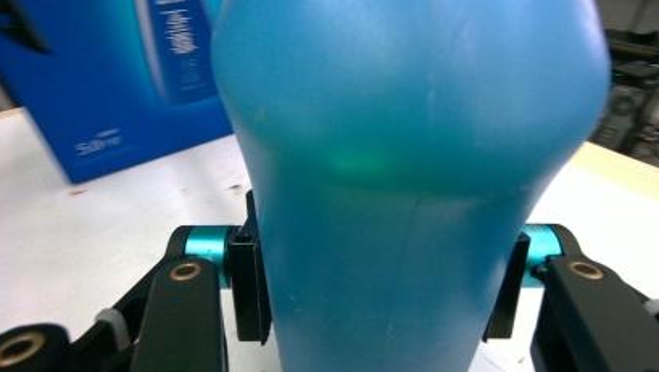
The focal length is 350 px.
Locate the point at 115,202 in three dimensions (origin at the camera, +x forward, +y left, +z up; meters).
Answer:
(0.281, 0.174, -0.013)

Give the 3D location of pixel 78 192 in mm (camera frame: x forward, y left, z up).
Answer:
(293, 213, -5)

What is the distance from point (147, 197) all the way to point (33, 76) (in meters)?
0.114

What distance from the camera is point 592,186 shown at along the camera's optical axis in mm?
280

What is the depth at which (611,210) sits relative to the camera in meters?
0.257

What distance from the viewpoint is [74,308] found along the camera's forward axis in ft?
0.667

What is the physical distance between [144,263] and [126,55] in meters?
0.165

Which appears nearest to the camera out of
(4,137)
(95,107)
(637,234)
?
(637,234)

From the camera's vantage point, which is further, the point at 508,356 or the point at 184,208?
the point at 184,208

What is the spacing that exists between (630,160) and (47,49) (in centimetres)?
49.6

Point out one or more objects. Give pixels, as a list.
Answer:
- bottle (411, 155)

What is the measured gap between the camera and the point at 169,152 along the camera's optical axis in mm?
334

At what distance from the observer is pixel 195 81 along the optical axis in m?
0.315

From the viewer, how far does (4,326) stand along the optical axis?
0.642 feet

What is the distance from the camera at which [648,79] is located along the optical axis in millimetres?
1243

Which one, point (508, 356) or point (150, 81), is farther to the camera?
point (150, 81)

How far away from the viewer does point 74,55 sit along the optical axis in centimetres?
25.4

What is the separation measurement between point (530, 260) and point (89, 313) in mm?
229
